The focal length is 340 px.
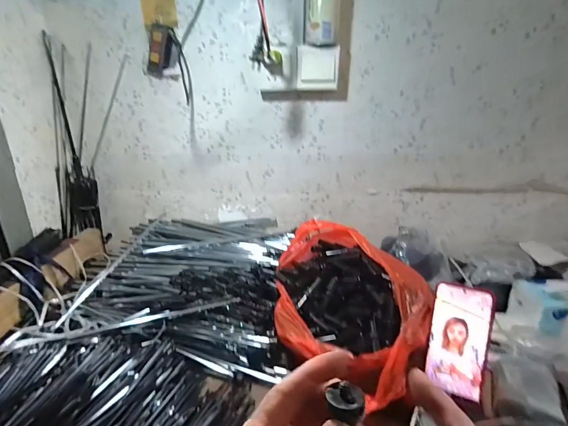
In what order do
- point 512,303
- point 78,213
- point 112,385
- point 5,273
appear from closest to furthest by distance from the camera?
point 112,385 → point 5,273 → point 512,303 → point 78,213

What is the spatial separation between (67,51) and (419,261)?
3.097 feet

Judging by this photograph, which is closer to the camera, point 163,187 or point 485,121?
point 485,121

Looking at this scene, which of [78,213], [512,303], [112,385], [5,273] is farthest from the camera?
[78,213]

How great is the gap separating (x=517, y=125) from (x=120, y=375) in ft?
3.075

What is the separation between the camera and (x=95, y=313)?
0.684 metres

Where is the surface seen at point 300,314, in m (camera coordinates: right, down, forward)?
(0.028, 0.176, 0.597)

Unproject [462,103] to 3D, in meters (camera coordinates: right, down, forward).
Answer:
(0.383, -0.237, 0.767)

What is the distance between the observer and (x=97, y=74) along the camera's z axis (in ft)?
2.639

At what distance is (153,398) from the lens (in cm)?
50.6

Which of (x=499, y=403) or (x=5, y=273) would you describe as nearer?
(x=499, y=403)

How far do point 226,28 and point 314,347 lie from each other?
2.200 feet

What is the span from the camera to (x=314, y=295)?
63.2cm

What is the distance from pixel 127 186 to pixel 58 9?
42.9 cm

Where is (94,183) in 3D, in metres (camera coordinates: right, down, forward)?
(-0.515, -0.080, 0.905)

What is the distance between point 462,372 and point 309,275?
0.944 ft

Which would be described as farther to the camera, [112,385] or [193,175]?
[193,175]

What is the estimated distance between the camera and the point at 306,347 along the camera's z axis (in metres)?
0.552

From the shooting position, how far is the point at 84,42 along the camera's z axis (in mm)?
777

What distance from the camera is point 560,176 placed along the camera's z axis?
0.829 metres

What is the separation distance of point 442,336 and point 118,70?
86.7 cm

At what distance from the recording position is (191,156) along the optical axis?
867 mm

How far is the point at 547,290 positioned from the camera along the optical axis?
2.210ft
